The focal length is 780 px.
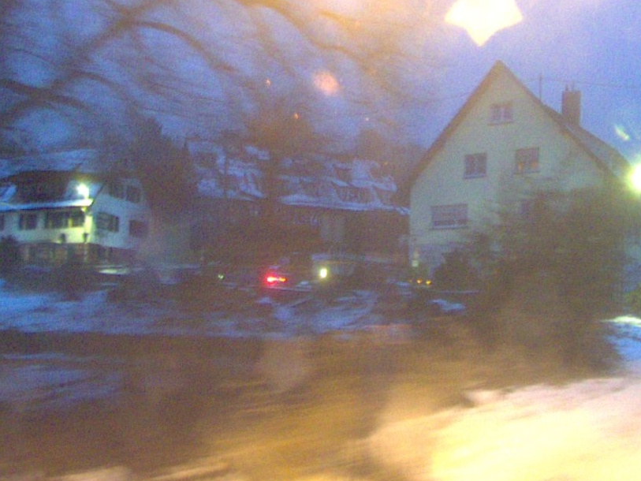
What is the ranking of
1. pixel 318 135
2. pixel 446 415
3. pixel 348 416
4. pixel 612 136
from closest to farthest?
pixel 348 416, pixel 446 415, pixel 318 135, pixel 612 136

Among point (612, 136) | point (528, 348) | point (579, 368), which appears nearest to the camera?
point (528, 348)

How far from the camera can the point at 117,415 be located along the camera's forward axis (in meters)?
7.76

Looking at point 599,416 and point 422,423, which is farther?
point 599,416

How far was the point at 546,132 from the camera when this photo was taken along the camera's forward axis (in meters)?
45.0

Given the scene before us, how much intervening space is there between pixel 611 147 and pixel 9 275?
32.7 meters

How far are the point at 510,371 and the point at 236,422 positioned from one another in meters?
3.96

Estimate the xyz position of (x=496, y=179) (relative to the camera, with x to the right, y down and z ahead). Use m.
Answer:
(9.44, -3.13, 45.95)

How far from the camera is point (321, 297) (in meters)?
22.3

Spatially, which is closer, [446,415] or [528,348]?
[446,415]

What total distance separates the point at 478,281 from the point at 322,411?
24.3 ft

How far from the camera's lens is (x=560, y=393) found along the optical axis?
10.4 m

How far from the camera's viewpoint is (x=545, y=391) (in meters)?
10.3

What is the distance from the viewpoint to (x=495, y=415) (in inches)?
328

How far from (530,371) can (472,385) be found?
6.84 ft

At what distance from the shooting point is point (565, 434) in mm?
7937

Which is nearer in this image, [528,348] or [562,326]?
[528,348]

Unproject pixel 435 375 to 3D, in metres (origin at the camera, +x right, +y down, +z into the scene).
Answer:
(1.29, 1.52, 9.33)

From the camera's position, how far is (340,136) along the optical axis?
626 inches

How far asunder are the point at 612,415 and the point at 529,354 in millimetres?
2588

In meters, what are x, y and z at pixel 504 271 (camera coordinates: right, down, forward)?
(3.15, 0.55, 14.50)

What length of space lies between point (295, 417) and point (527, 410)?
2.79 metres

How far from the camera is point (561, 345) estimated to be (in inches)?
547
